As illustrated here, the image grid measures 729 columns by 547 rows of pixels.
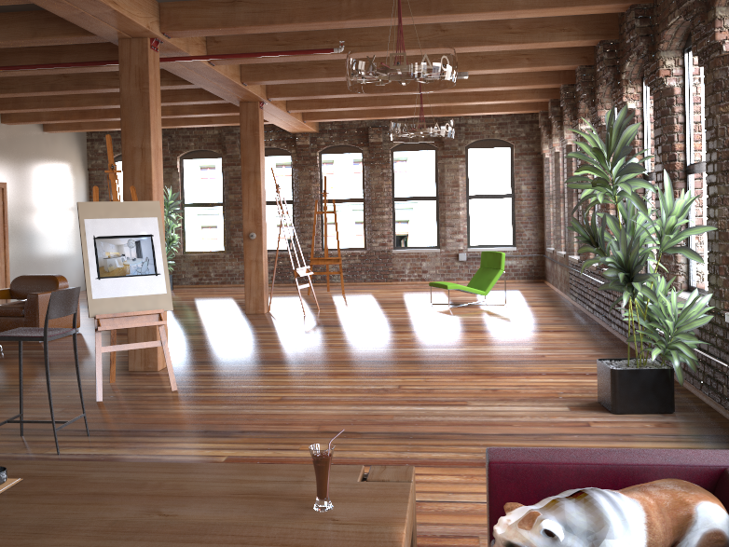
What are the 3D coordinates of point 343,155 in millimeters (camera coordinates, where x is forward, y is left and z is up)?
(16727, 428, 2415)

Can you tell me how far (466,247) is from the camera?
16.5m

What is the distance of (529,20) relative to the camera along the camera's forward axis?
27.8 feet

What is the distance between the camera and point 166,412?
602 centimetres

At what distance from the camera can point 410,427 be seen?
17.9 ft

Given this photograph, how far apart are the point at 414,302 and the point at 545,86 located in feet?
12.7

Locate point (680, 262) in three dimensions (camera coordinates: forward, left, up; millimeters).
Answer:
(6963, -2623, 97)

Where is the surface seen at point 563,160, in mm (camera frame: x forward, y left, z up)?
(14150, -3399, 1932)

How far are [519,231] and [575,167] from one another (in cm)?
372

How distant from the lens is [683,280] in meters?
6.97

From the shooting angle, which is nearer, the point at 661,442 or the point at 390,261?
the point at 661,442

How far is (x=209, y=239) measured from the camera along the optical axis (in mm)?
17135

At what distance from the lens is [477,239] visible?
652 inches

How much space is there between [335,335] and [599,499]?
7464 mm

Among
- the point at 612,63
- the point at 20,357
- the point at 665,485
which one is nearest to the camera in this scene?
the point at 665,485

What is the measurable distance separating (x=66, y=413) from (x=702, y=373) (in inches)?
183

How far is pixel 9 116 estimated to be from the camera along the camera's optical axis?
45.0 ft

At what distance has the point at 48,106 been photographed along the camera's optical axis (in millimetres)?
12111

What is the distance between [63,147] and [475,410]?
1265cm

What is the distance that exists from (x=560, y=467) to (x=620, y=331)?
22.1 feet

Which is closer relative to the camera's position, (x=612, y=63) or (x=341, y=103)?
(x=612, y=63)

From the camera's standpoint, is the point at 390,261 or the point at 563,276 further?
the point at 390,261

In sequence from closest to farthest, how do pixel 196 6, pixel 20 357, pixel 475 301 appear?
pixel 20 357, pixel 196 6, pixel 475 301
